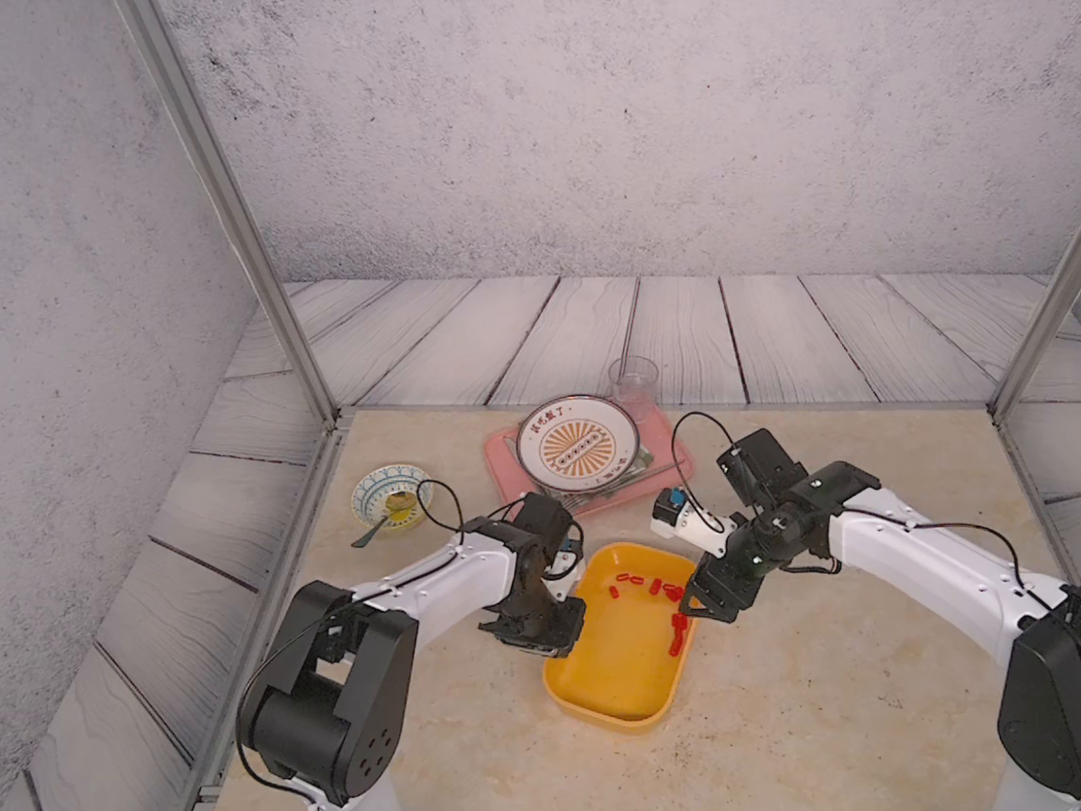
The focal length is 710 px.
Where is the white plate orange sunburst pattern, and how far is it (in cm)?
(583, 443), 116.2 cm
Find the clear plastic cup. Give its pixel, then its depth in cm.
(633, 379), 121.6 cm
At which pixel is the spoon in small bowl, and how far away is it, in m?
(357, 543), 0.970 m
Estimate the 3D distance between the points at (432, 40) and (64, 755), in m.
0.852
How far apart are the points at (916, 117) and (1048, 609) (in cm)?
68.5
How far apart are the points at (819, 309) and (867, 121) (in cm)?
29.6
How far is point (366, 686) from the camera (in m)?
0.481
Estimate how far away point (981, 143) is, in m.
0.930
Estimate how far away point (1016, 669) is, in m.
0.475
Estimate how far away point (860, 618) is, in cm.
97.8
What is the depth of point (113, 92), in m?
0.766
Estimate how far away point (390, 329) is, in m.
1.154
